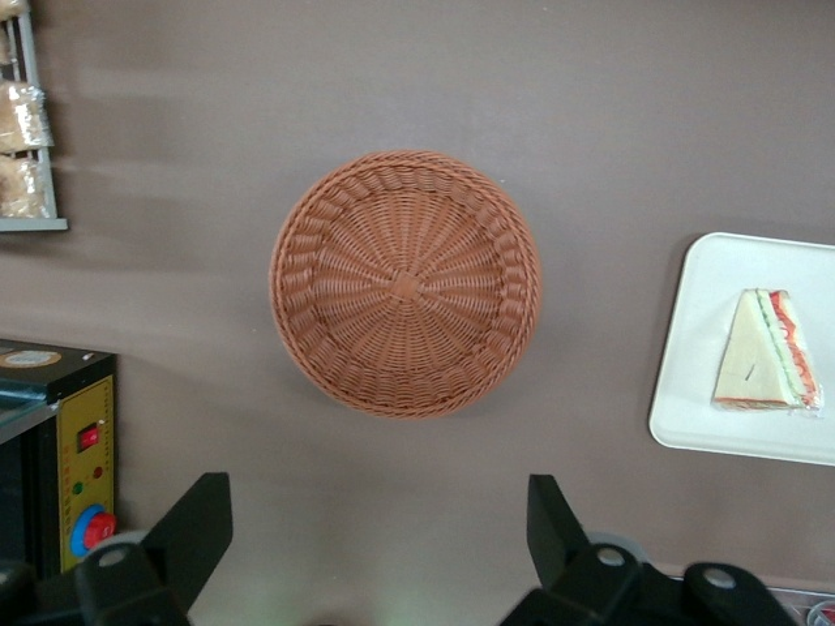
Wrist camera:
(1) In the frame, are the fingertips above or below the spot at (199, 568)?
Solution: above
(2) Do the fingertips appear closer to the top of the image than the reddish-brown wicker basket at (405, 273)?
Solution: no
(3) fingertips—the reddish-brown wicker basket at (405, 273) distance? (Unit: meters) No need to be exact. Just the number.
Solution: 0.43
